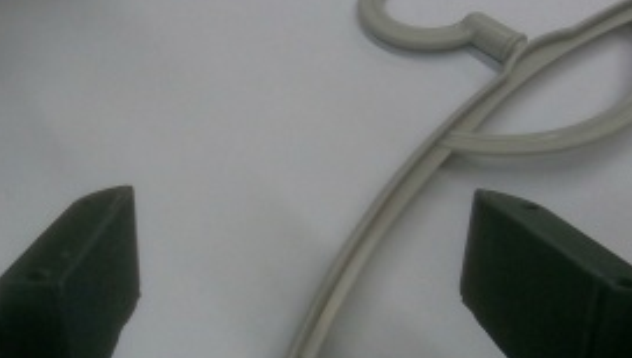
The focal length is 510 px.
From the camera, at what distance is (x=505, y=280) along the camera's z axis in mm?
92

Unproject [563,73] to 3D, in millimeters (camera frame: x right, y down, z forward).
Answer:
(102, -44, 224)

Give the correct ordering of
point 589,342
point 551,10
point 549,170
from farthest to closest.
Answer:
point 551,10 > point 549,170 > point 589,342

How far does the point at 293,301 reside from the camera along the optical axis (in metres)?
0.17

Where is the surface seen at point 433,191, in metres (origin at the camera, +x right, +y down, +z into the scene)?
(0.043, 0.005, 0.194)

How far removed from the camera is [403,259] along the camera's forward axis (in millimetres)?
180

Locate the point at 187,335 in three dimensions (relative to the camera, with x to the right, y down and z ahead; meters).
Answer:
(-0.043, 0.053, 0.165)

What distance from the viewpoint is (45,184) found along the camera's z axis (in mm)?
200

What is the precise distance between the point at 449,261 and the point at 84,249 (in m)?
0.13

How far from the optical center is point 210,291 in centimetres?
17.4

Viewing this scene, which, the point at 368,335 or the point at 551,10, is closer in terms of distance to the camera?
the point at 368,335

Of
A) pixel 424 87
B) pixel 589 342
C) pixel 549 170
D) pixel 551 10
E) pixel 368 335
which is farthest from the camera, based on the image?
pixel 551 10

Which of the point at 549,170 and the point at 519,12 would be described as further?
the point at 519,12

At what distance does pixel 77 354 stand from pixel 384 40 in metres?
0.20

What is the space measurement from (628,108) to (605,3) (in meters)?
0.08

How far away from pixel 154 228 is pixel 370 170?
3.40 inches

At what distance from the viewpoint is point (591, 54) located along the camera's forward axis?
230mm

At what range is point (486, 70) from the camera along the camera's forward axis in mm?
226

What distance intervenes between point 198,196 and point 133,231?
0.328 feet

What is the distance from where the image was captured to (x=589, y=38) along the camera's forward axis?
0.23m

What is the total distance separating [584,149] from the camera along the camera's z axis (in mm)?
203

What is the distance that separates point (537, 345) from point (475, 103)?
0.14m

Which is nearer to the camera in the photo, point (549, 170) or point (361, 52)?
point (549, 170)
